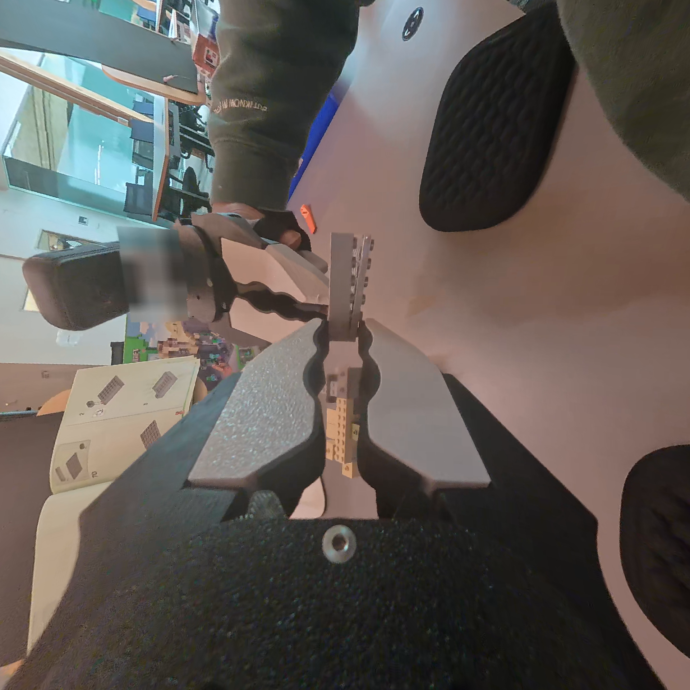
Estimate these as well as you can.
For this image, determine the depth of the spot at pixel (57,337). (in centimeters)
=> 393.5 centimeters
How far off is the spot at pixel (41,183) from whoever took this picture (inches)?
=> 183.3 inches
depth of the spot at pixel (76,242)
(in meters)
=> 4.541 meters
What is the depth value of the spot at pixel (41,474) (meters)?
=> 0.401 meters
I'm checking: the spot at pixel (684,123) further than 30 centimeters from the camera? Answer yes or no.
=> no
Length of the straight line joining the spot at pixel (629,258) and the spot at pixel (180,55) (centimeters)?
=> 124.7 centimeters
